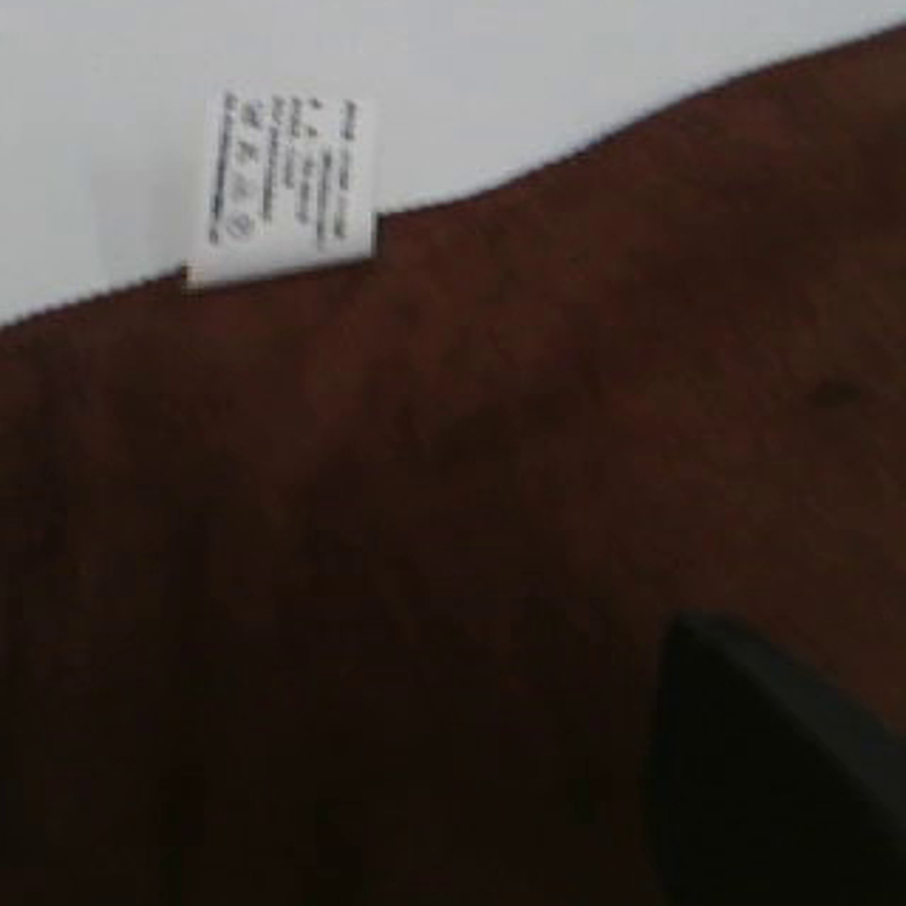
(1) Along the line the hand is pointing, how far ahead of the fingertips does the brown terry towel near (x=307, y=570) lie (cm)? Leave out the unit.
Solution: 8.4
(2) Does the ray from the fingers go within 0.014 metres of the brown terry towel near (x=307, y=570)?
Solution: no
